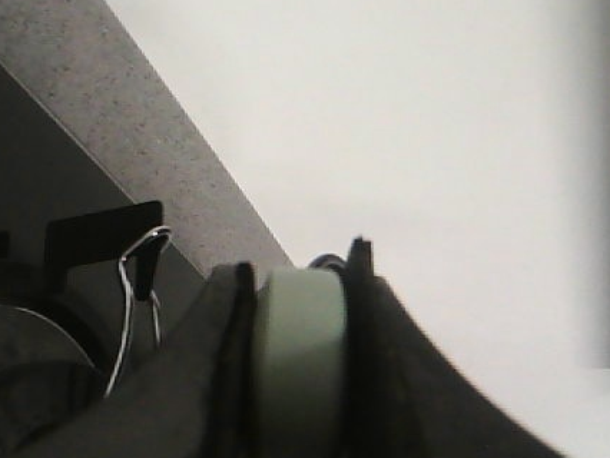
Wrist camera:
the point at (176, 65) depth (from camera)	43 centimeters
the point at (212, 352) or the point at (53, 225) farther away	The point at (53, 225)
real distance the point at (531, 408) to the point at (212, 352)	90 centimeters
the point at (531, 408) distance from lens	92 centimeters
